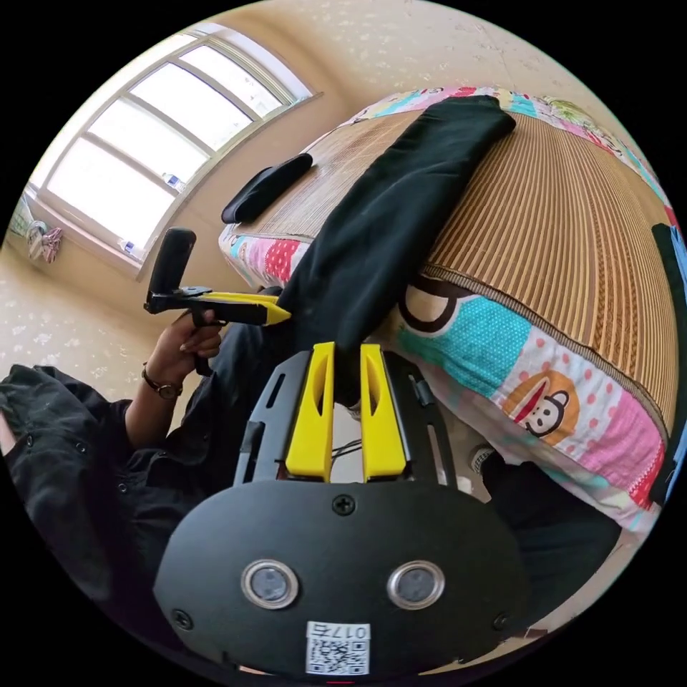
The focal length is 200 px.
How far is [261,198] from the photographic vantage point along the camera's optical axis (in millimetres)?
536

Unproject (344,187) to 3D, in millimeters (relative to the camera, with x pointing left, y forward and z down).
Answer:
(-5, 358, -367)

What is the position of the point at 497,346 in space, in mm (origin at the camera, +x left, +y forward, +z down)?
(-128, 138, -5)

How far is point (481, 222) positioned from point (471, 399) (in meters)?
0.20

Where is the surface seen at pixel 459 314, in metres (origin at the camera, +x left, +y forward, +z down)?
(-0.104, 0.160, -0.034)

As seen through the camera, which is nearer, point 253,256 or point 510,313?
point 510,313

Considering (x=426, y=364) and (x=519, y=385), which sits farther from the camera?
(x=426, y=364)

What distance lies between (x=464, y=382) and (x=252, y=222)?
0.74 m

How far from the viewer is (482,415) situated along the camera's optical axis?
0.18 meters

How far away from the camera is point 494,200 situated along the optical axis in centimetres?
16.3

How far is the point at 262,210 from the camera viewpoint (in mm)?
566

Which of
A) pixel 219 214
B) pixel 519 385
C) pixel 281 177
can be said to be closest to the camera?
pixel 519 385

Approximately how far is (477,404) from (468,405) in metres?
0.01

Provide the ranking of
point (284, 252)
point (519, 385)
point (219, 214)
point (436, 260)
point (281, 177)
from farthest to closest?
point (219, 214) > point (281, 177) > point (284, 252) > point (436, 260) > point (519, 385)

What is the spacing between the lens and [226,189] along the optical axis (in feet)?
3.08

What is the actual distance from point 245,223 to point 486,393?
0.84 m

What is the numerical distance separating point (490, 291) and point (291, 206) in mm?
534

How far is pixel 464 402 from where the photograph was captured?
0.19 m

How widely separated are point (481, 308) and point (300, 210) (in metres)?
0.46

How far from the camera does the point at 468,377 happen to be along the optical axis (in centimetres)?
16.3

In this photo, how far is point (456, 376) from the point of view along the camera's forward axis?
0.17 m

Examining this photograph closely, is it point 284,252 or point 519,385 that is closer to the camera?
point 519,385

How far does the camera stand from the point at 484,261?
0.499 ft
